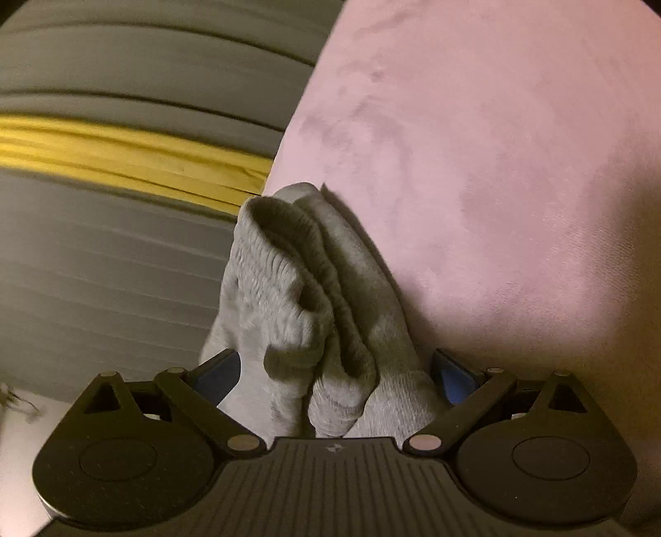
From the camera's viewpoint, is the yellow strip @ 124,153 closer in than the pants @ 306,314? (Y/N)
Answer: N.
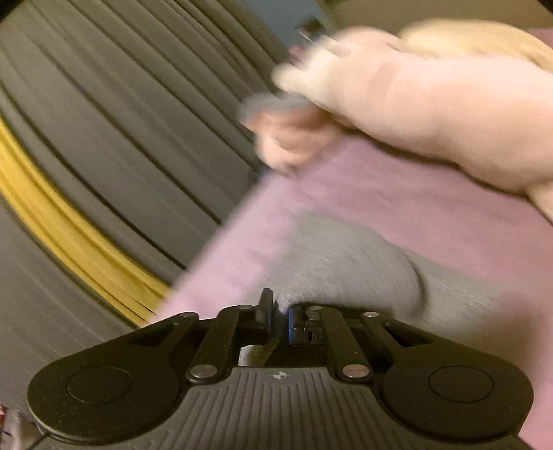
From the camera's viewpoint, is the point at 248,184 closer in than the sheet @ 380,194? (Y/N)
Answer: N.
